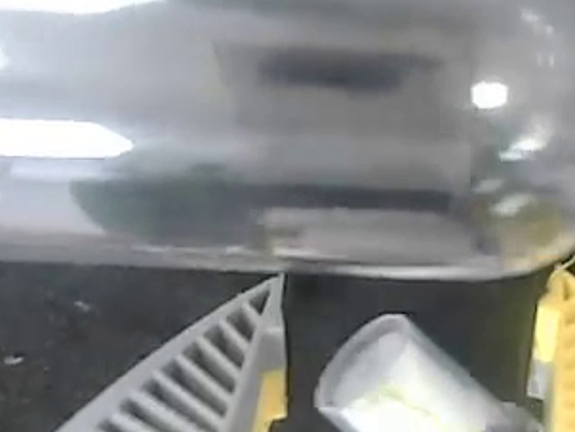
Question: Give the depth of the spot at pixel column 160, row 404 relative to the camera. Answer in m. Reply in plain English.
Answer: Looking through the camera, the spot at pixel column 160, row 404 is about 0.106 m away.

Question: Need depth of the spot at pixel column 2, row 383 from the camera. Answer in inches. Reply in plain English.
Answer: In this image, the depth of the spot at pixel column 2, row 383 is roughly 5.8 in.

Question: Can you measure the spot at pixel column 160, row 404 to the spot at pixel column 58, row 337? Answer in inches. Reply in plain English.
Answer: The distance separating the spot at pixel column 160, row 404 and the spot at pixel column 58, row 337 is roughly 1.6 in.

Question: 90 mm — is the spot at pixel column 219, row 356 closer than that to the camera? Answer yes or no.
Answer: no

